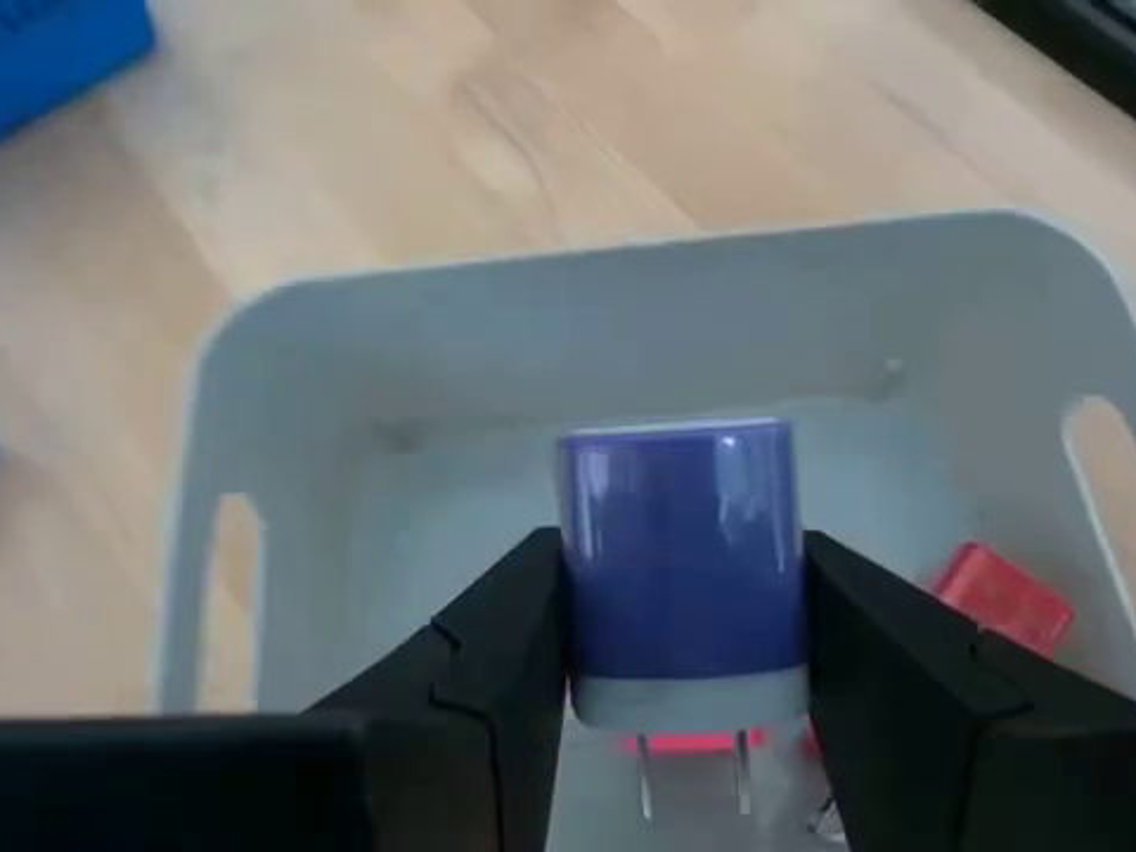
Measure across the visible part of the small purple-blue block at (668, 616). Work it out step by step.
Physical size ≈ 2.6 cm
Endpoints: (571, 622), (803, 609)
Size in the image = √((803 - 571)² + (622 - 609)²) = 232 px
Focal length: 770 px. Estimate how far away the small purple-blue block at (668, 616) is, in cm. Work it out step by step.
Distance = focal length · physical size / size in the image = 770 · 2.6 / 232 = 8.6 cm
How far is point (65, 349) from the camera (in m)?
0.251
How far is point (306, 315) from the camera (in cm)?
16.6
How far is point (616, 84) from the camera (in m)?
0.294
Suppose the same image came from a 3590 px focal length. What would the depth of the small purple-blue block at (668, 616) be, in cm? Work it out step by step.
Distance = focal length · physical size / size in the image = 3590 · 2.6 / 232 = 40.2 cm
